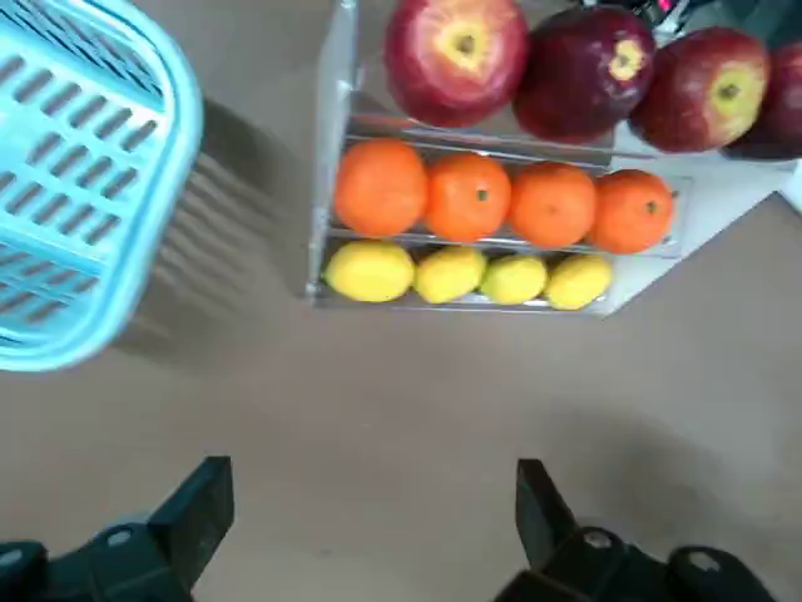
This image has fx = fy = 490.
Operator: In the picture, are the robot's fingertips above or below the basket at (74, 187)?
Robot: below
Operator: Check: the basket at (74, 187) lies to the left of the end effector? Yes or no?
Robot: yes
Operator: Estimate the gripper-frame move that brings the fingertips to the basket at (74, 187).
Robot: left by 29.7 centimeters / up by 12.4 centimeters / forward by 29.6 centimeters
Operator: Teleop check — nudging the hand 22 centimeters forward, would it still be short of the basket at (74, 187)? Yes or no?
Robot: yes
